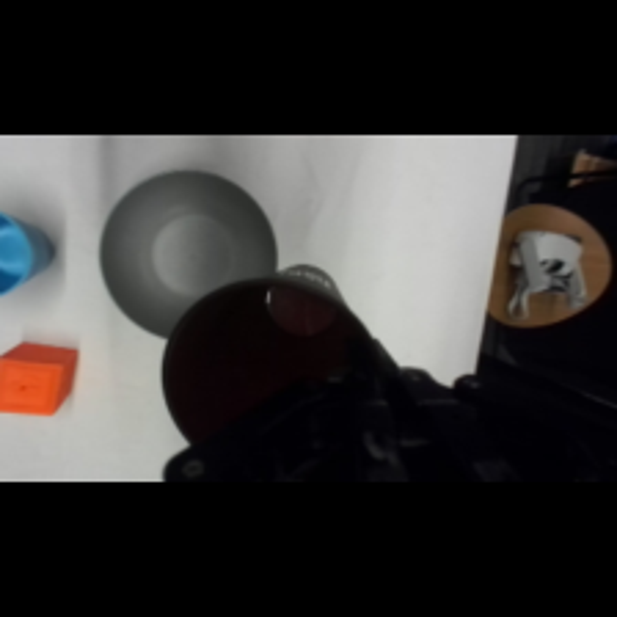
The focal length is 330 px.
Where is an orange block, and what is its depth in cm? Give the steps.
Pixel: (34, 381)
Endpoints: (38, 345), (38, 414)
Apparent span = 414 - 345 = 69 px
True span: about 7.0 cm
Depth = focal length * true span / apparent span = 330 * 7.0 / 69 = 33.5 cm
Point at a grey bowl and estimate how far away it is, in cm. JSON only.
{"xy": [174, 241], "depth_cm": 37.9}
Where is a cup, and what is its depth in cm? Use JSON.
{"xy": [15, 246], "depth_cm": 33.8}
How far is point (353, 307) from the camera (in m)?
0.47
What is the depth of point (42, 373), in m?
0.33
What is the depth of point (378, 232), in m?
0.46
